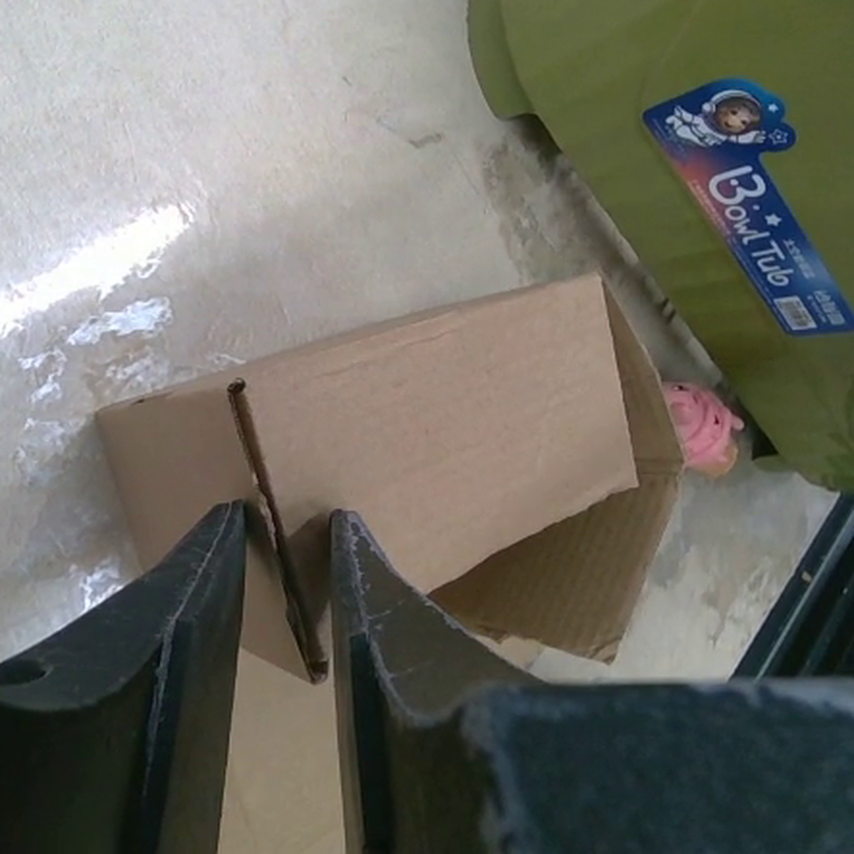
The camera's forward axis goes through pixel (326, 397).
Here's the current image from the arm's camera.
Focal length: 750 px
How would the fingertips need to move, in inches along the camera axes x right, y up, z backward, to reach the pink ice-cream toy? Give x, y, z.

[6.9, 0.5, -7.1]

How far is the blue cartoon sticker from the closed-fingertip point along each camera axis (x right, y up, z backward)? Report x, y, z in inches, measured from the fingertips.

[5.6, 4.6, -4.3]

